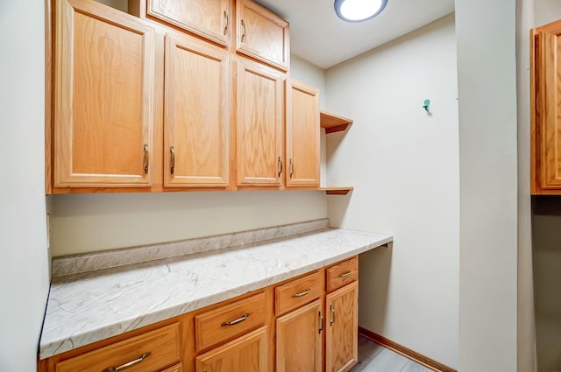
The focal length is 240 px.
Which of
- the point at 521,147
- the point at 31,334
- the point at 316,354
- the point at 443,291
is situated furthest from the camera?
the point at 443,291

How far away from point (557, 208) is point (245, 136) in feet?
5.71

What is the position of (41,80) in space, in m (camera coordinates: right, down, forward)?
(-0.81, -0.36, 0.81)

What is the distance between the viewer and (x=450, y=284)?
5.67 feet

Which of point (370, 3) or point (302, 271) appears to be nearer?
point (302, 271)

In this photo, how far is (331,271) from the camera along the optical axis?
1.52 m

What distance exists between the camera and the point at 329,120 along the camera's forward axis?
2.18 m

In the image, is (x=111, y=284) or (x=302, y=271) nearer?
(x=111, y=284)

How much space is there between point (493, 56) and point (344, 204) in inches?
63.2

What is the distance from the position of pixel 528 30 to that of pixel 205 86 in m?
1.51

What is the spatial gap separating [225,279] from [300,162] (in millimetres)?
999

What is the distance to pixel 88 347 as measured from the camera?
2.45 ft

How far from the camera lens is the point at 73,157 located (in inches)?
37.8

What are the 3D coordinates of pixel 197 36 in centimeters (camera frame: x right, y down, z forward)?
(-46, -84, 133)

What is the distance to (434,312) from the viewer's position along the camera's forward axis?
71.1 inches

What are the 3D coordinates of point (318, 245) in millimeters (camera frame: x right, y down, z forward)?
(284, 444, 1781)

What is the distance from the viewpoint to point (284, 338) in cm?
126

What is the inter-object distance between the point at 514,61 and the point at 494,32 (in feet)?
0.46

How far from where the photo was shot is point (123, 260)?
4.28ft

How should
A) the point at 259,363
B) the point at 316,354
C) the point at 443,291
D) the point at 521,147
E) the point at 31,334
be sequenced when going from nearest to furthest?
the point at 31,334 → the point at 521,147 → the point at 259,363 → the point at 316,354 → the point at 443,291

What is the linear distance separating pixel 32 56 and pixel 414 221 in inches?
88.5

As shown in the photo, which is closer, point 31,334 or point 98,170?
point 31,334

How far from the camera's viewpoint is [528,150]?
101 cm
